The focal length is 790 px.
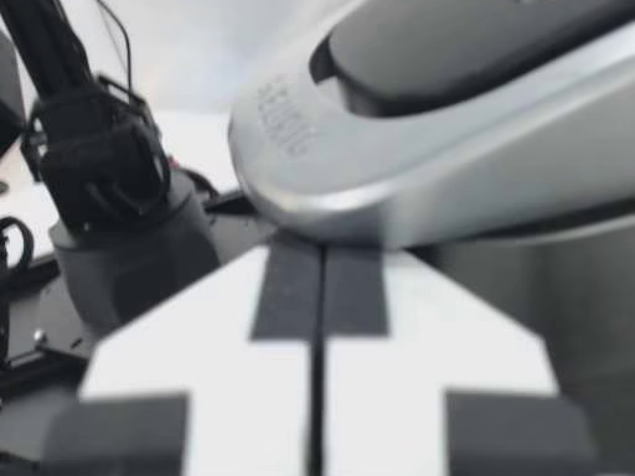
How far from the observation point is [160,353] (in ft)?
0.243

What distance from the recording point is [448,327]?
7.8 centimetres

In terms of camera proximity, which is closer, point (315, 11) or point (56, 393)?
point (56, 393)

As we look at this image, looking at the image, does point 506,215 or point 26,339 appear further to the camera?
point 26,339

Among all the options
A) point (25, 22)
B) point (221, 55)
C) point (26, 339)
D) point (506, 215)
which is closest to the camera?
point (506, 215)

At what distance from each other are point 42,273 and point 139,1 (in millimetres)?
344

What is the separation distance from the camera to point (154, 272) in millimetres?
596

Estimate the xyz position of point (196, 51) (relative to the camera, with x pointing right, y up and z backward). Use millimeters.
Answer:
(-140, 217, -914)

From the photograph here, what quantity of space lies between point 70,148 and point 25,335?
7.77 inches

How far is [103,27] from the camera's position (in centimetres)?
92.4

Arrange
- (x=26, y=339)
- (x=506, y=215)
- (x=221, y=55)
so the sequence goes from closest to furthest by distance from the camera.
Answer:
(x=506, y=215), (x=26, y=339), (x=221, y=55)

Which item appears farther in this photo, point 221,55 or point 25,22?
point 221,55

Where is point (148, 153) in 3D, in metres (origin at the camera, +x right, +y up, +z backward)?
(-0.124, 0.062, -0.579)

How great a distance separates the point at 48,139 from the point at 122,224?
8.5 cm

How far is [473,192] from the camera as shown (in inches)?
4.20

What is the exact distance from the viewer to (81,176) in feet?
1.848

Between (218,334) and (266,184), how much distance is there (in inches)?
1.90

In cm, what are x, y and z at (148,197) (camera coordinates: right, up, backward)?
(-12.9, 3.1, -60.0)

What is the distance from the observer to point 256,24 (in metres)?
0.873

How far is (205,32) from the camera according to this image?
89.7 cm

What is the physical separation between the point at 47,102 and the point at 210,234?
0.584ft

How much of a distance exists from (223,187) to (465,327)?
2.407ft

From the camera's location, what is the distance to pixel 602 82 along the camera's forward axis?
100mm
